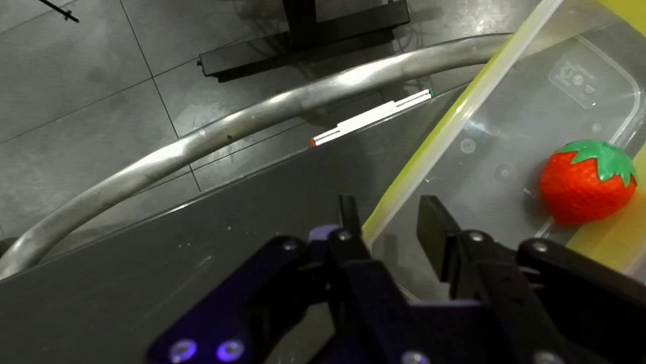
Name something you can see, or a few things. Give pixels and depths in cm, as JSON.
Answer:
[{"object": "red toy strawberry", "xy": [586, 190], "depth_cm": 19.8}]

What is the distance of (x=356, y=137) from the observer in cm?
23.5

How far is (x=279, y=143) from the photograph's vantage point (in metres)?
1.025

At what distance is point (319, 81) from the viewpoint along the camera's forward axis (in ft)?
1.032

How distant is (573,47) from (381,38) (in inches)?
33.46

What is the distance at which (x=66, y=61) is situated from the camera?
3.493 ft

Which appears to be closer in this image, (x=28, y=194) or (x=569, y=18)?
(x=569, y=18)

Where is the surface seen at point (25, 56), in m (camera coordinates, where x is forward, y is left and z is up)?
(1.066, 0.857, 0.361)

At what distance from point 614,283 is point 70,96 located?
1.291m

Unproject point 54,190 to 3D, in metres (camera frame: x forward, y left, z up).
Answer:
(1.085, 0.786, -0.025)

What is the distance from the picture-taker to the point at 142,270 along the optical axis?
0.236 meters

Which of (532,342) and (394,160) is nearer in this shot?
(532,342)

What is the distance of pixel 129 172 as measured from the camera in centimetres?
31.2

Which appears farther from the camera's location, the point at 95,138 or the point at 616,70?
the point at 95,138

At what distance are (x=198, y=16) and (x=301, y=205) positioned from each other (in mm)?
998

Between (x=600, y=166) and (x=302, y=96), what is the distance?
8.28 inches

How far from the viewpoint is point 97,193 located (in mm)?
313

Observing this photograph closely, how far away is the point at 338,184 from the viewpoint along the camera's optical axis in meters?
0.235
